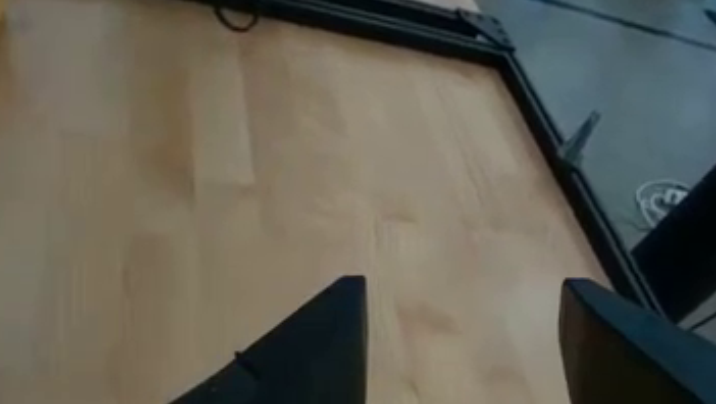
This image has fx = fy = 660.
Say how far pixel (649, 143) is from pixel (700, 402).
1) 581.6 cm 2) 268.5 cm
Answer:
2
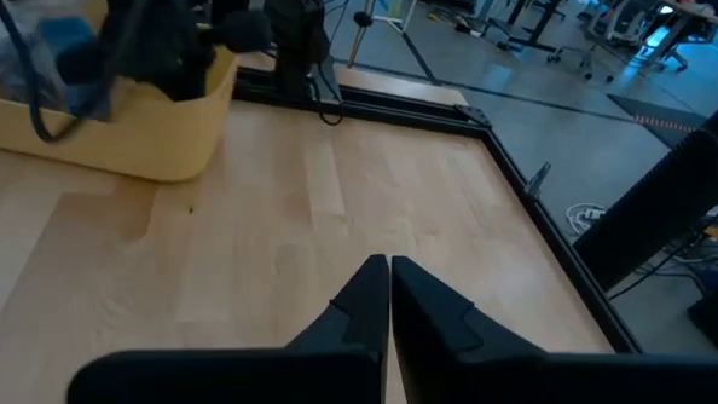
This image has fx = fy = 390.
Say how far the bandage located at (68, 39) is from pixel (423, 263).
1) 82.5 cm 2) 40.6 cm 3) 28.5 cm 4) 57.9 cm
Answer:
2
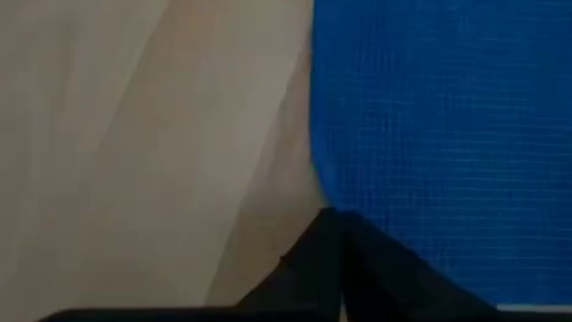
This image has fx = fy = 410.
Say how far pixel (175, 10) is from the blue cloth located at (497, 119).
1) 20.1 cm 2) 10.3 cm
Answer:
2
